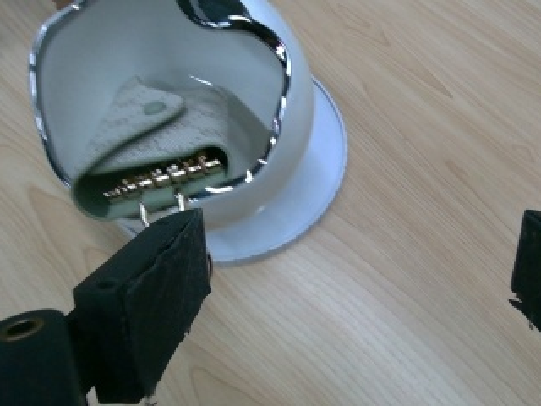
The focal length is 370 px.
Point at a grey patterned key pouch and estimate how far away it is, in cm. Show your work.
Pixel: (163, 151)
Edges: (87, 145), (231, 161)
Apparent size = sqrt((231 - 87)^2 + (161 - 145)^2) = 145 px
Physical size ≈ 5.9 cm
Depth = focal length * physical size / apparent size = 370 * 5.9 / 145 = 15.1 cm
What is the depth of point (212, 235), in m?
0.22
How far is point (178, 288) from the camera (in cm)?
7.7
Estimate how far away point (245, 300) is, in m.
0.22
